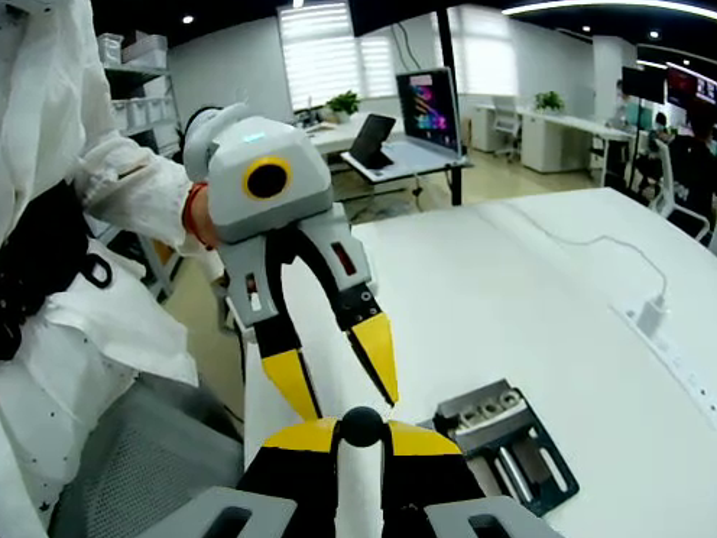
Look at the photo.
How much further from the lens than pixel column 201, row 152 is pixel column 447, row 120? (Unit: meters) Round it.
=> 0.5 m
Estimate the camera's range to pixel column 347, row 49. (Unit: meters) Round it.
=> 3.6 m
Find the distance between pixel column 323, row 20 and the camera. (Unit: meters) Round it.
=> 3.3 m
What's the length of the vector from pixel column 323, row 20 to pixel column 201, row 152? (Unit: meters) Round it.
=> 4.6 m
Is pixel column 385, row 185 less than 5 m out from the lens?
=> yes
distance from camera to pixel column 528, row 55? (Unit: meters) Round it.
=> 3.6 m
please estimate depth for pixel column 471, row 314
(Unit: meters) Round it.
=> 0.4 m
